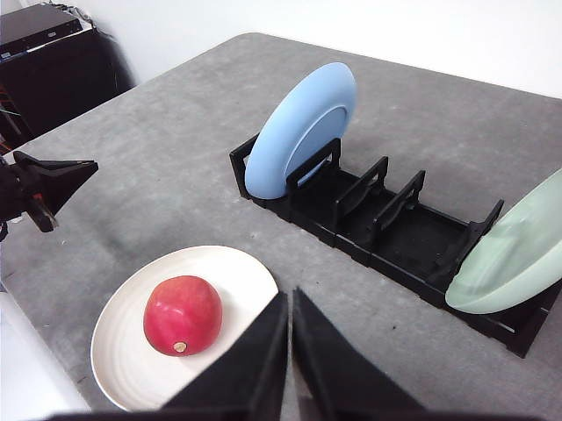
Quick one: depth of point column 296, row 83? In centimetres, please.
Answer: 83.5 centimetres
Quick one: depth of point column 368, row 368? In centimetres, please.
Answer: 8.0 centimetres
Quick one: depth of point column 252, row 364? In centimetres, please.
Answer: 8.4 centimetres
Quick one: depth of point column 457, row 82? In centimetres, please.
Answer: 75.3 centimetres
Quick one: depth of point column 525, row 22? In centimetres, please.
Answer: 64.3 centimetres
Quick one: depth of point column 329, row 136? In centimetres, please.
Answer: 51.8 centimetres
